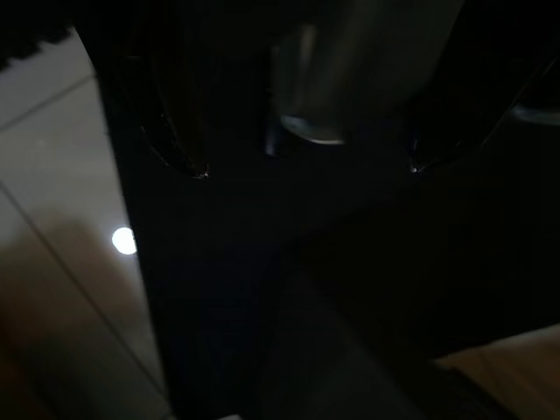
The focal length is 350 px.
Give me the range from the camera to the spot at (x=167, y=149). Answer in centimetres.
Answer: 9.2 centimetres
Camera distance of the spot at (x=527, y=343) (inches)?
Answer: 33.0 inches
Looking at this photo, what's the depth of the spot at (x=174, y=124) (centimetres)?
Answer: 8.5 centimetres
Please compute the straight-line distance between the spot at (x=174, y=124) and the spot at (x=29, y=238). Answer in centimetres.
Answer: 66.8 centimetres
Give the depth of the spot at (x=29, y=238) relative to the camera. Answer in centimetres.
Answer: 60.4 centimetres
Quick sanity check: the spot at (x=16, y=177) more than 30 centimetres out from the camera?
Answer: Yes
